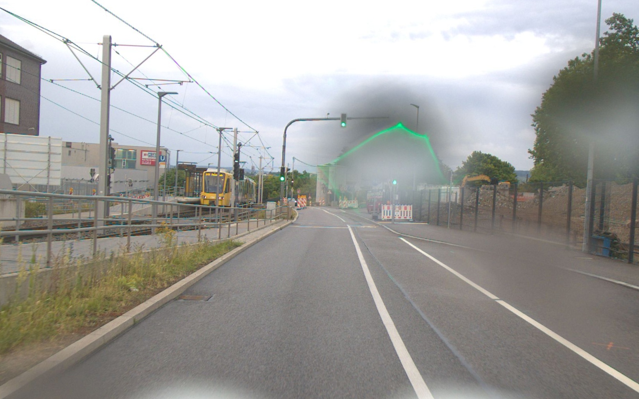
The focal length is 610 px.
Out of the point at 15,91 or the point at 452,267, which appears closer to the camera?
the point at 452,267

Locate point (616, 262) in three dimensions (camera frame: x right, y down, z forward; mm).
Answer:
(7298, 1479, 14811)

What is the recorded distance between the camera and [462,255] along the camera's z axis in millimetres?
16162

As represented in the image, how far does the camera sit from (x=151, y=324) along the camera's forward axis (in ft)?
23.7

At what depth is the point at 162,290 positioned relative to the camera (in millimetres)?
9002

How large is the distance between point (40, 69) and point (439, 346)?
77922 mm

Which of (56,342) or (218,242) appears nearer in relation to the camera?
(56,342)

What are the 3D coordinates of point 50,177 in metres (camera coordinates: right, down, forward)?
(-17.55, -1.36, 39.65)

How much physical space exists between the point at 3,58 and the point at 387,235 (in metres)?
57.0

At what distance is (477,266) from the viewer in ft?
44.8

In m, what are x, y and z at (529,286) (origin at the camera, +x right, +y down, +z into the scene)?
(3.71, 1.47, 10.65)

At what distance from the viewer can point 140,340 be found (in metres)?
6.39

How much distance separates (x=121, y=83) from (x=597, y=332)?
2124cm

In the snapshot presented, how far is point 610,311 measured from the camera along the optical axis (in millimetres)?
8407

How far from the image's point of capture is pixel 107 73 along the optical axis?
23927 millimetres

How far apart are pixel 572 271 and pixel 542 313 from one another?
5647 mm

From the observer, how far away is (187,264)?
11.8 meters

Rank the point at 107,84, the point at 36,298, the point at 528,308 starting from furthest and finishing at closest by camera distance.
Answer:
the point at 107,84 > the point at 528,308 > the point at 36,298

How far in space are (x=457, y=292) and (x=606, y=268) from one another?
5562mm

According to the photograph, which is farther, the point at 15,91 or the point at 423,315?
the point at 15,91

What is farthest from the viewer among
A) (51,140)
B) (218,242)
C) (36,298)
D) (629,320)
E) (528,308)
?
(51,140)

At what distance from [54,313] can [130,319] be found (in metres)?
0.83

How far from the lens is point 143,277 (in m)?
9.54
